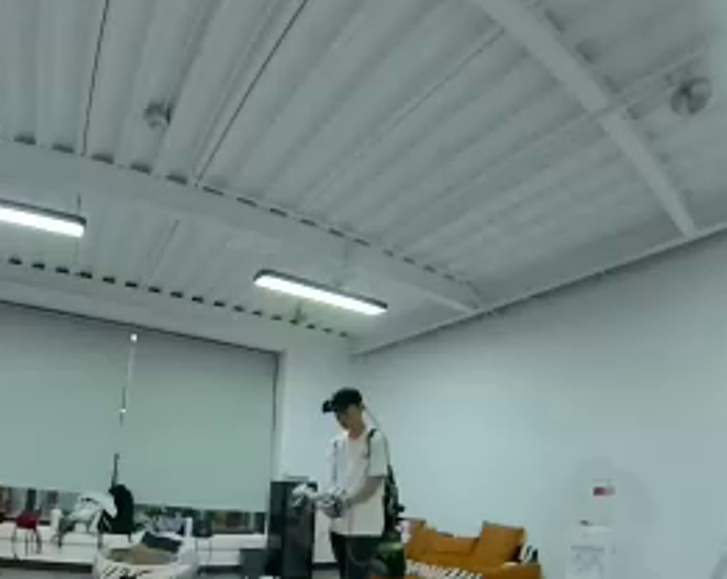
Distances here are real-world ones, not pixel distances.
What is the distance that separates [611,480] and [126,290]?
171.45 inches

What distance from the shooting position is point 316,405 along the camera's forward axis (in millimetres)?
4663

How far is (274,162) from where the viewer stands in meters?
2.399

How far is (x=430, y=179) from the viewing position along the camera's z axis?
2.590m

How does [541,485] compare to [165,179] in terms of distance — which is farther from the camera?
[541,485]

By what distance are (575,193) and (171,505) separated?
4310 millimetres

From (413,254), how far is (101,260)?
2650 mm

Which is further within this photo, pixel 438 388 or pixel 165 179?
pixel 438 388

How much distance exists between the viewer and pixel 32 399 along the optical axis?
3079mm

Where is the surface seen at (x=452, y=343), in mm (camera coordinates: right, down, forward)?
(877, 510, 4179)

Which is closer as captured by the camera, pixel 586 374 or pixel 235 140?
pixel 235 140

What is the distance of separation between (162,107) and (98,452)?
321.9cm

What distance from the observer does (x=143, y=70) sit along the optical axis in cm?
174.0

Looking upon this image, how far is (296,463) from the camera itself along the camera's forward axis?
427.8cm

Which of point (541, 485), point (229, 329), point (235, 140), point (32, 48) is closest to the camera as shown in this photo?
point (32, 48)

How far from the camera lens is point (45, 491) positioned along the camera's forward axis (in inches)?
112.40

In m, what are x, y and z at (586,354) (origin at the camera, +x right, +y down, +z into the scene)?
(1.694, 0.430, 3.127)

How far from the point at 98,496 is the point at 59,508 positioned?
1.315ft

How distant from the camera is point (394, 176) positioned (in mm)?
2574

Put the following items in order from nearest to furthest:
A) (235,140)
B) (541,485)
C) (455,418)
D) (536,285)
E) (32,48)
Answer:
1. (32,48)
2. (235,140)
3. (541,485)
4. (536,285)
5. (455,418)

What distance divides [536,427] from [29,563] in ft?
14.831

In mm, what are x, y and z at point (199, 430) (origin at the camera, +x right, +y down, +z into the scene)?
(-1692, 1440, 3968)

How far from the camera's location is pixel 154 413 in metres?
3.761
